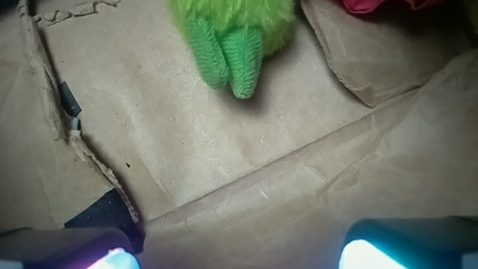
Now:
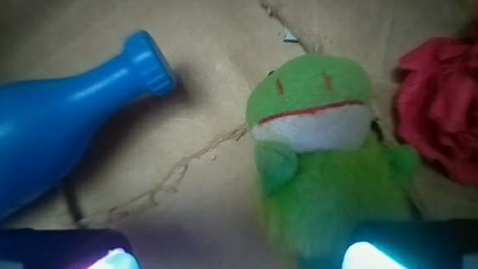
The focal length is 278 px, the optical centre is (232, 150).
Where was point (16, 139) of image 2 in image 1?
out of view
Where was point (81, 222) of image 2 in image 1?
[34, 22]
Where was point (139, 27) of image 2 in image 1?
out of view
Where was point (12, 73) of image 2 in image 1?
out of view
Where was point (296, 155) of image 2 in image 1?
out of view
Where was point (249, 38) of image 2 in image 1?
out of view
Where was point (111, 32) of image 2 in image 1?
out of view
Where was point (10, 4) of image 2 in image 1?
out of view
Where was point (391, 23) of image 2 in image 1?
out of view
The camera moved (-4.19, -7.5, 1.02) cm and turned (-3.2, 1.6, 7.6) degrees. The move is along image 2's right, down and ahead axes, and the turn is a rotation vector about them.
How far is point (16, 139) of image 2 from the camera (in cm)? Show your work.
In image 1: out of view, so can't triangulate
Estimated depth: about 6.9 cm
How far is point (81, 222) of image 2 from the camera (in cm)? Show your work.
In image 1: (34, 22)
Lens distortion: too large to triangulate
Estimated depth: about 9.6 cm
